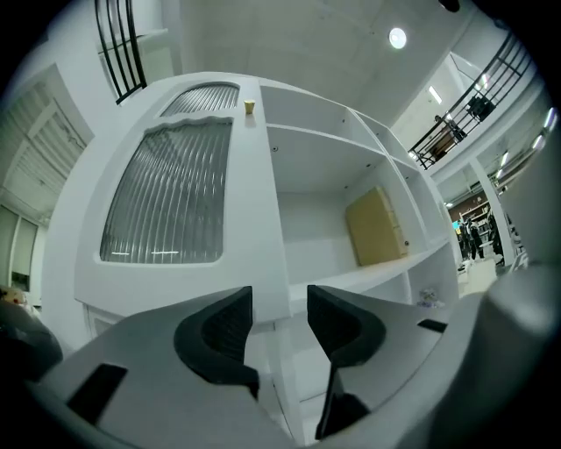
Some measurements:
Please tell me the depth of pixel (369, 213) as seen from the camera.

38.2 cm

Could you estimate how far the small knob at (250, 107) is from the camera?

19.2 cm

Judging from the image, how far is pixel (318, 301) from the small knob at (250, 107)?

29.9 cm

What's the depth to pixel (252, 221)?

13.9 cm

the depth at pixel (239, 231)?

13.3 cm

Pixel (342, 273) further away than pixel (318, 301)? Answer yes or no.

Yes

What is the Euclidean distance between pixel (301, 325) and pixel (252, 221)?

38.7 cm

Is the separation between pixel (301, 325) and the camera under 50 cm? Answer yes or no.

Yes

